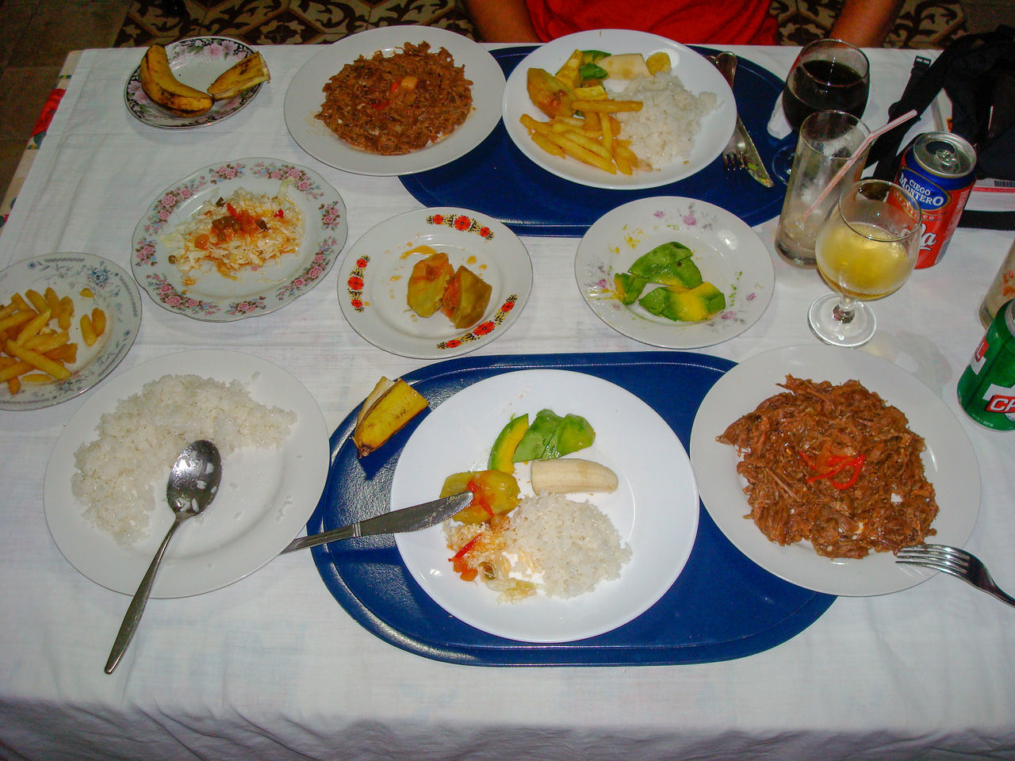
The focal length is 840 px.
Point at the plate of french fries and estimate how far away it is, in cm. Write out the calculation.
Pixel: (597, 102)
Edge pixels: (503, 102), (735, 115)
Apparent size = √((735 − 503)² + (115 − 102)²) = 232 px
Actual size ≈ 24.1 cm
Distance from the camera = focal length × actual size ÷ apparent size = 840 × 24.1 ÷ 232 = 87.3 cm
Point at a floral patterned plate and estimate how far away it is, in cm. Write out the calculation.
Pixel: (247, 284)
Edge pixels: (133, 272), (344, 211)
Apparent size = √((344 − 133)² + (272 − 211)²) = 220 px
Actual size ≈ 21.1 cm
Distance from the camera = focal length × actual size ÷ apparent size = 840 × 21.1 ÷ 220 = 80.6 cm
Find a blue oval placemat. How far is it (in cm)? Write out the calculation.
Pixel: (656, 635)
Edge pixels: (315, 510), (831, 598)
Apparent size = √((831 − 315)² + (598 − 510)²) = 523 px
Actual size ≈ 39.9 cm
Distance from the camera = focal length × actual size ÷ apparent size = 840 × 39.9 ÷ 523 = 64.1 cm
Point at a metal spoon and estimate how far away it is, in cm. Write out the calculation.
Pixel: (185, 506)
Edge pixels: (108, 673), (209, 441)
Apparent size = √((209 − 108)² + (673 − 441)²) = 253 px
Actual size ≈ 20.5 cm
Distance from the camera = focal length × actual size ÷ apparent size = 840 × 20.5 ÷ 253 = 68.1 cm
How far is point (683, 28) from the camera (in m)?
1.021
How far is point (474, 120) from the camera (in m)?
0.880
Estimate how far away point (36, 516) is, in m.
0.691
